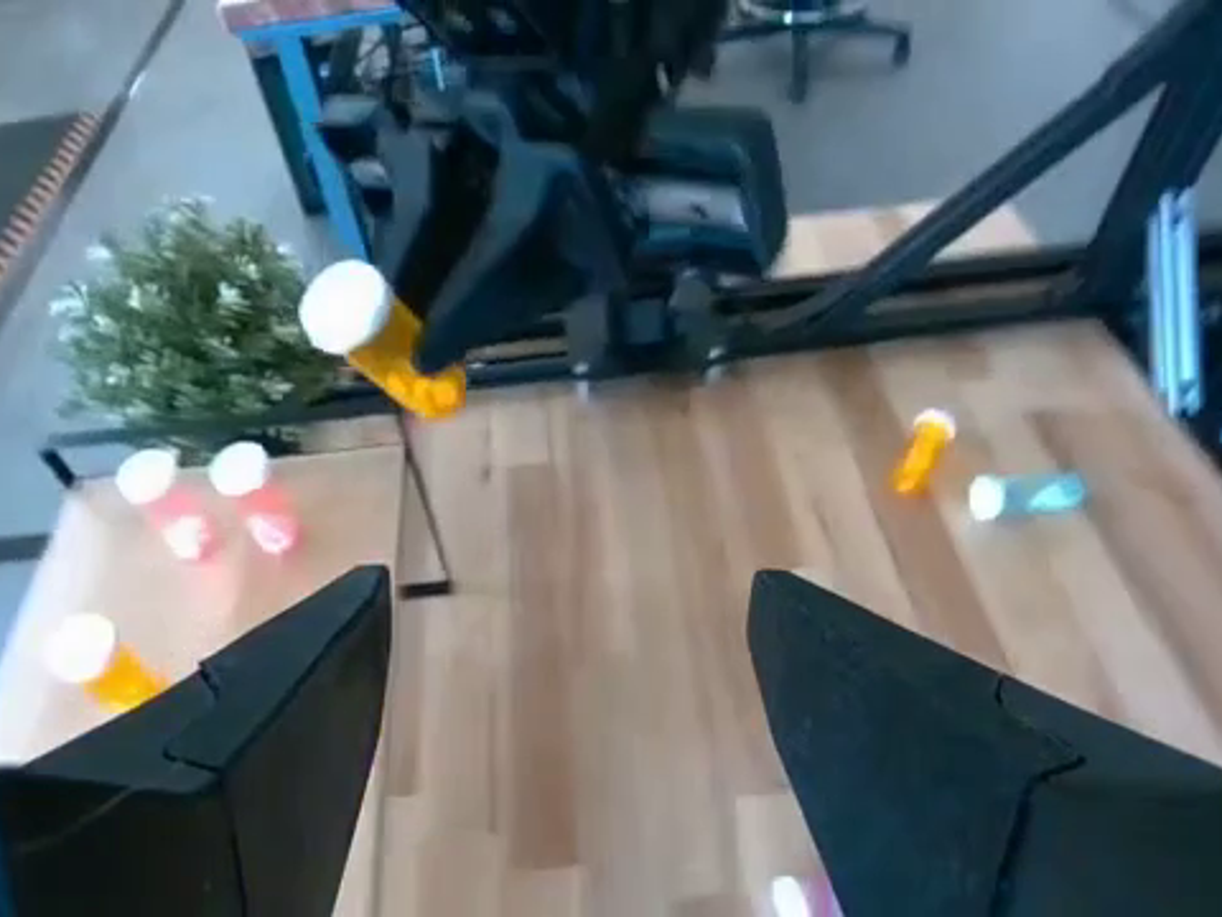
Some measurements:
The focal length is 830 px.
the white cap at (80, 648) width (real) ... 3 centimeters.
